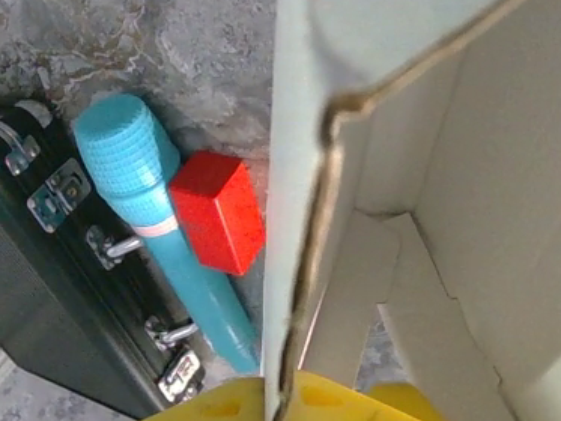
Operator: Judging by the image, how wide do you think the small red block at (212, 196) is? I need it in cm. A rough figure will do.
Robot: The physical width of the small red block at (212, 196) comes out to 4 cm.
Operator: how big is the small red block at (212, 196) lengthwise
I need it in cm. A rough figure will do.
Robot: The object referred to as the small red block at (212, 196) is roughly 7 cm long.
